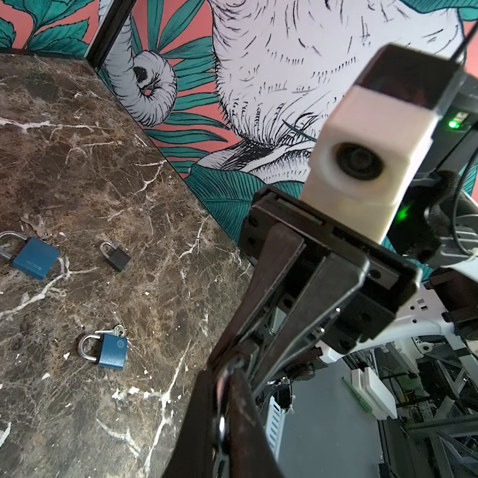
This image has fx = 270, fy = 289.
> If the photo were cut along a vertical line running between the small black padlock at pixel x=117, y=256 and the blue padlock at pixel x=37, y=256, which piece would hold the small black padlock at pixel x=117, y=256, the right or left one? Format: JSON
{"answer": "right"}
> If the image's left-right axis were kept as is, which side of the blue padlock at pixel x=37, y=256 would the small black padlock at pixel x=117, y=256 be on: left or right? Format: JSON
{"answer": "right"}
